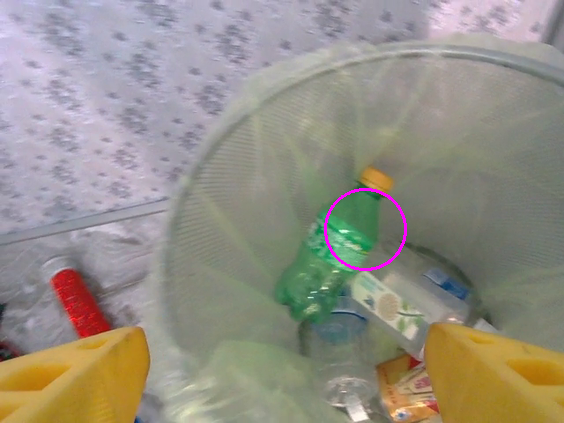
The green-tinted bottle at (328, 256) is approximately 0.058 m in width.
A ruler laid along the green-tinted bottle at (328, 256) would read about 0.164 m.
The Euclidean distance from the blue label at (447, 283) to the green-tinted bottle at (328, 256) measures 0.133 m.
